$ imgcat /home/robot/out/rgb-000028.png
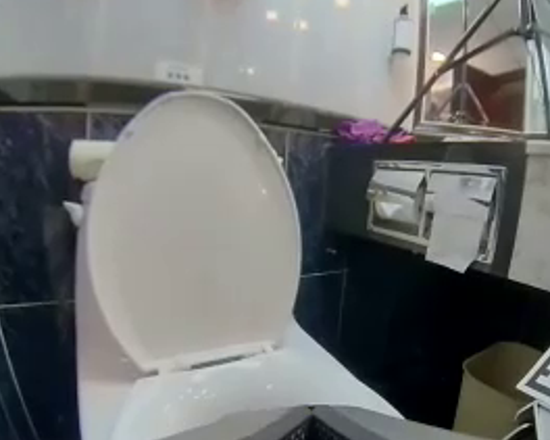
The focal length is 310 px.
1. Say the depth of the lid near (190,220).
20.1 inches
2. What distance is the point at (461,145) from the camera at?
19.7 inches
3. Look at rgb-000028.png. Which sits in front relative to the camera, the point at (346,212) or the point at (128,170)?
the point at (128,170)
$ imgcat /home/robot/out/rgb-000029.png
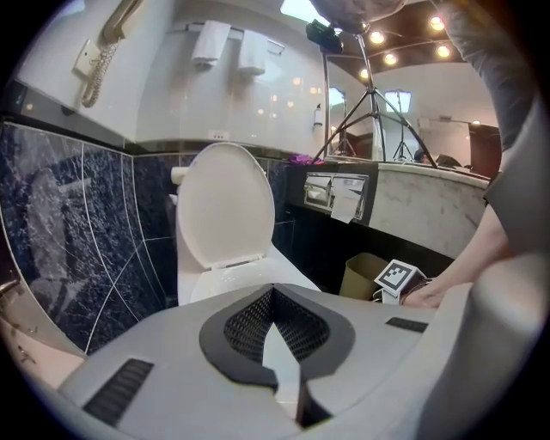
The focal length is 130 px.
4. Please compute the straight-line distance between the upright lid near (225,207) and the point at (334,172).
18.1 inches
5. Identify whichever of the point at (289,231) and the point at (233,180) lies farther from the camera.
the point at (289,231)
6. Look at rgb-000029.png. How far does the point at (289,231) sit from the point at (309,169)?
18.6 inches
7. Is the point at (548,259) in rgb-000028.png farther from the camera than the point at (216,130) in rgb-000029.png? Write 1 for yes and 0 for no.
0
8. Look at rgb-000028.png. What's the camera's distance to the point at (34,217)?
23.0 inches
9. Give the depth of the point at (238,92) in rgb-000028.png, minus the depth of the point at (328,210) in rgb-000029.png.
6.8 inches
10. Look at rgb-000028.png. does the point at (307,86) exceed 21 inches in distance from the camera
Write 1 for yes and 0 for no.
1
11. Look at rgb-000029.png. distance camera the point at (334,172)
19.7 inches
